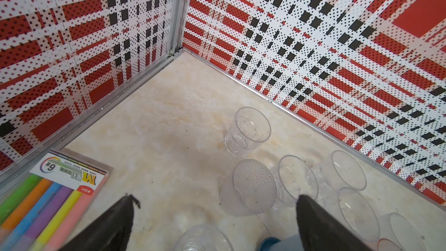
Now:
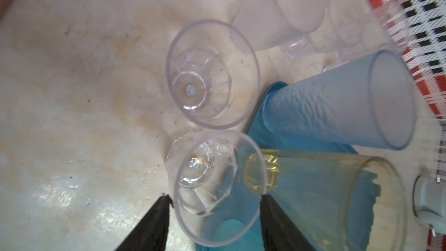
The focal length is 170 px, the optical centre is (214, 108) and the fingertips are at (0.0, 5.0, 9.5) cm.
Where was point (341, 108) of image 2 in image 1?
out of view
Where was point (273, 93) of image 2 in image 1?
[267, 250]
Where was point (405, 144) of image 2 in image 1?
out of view
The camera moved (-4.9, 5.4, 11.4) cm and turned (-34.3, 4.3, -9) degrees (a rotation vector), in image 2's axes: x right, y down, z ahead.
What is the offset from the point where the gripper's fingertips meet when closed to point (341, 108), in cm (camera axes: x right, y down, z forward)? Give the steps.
Same point in image 1: out of view, so can't triangulate
Depth: about 14.9 cm
Right of the camera = (x - centre x) * depth / focal length = (341 - 214) * 14.9 / 170 = 11.1 cm
Down from the camera = (y - centre y) * depth / focal length = (108 - 108) * 14.9 / 170 = 0.0 cm
Offset = (right, down, depth) - fingertips = (11.1, 0.0, 14.9) - (0.0, 5.0, 9.5) = (11.1, -5.0, 5.4) cm
Between the fingers? no
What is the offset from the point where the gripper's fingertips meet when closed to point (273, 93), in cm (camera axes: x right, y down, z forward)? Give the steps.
Same point in image 1: (267, 250)
Lens distortion: small
Corrected for the turn = (267, 250) rotated by (34.3, -4.3, 9) degrees = (232, 128)
Disparity in x = 232 - 273 = -41 px
Pixels from centre = 232 - 214 = 18 px
Depth = (focal length * move right - pixels from centre * move ahead) / disparity = (170 * (-4.9) - 18 * 11.4) / (-41) = (-833 - 205.2) / (-41) = -1038.2 / (-41) = 25.3 cm
Right of the camera = (x - centre x) * depth / focal length = (273 - 214) * 25.3 / 170 = 8.8 cm
Down from the camera = (y - centre y) * depth / focal length = (93 - 108) * 25.3 / 170 = -2.2 cm
Offset = (right, down, depth) - fingertips = (8.8, -2.2, 25.3) - (0.0, 5.0, 9.5) = (8.8, -7.2, 15.8) cm
Between the fingers? no
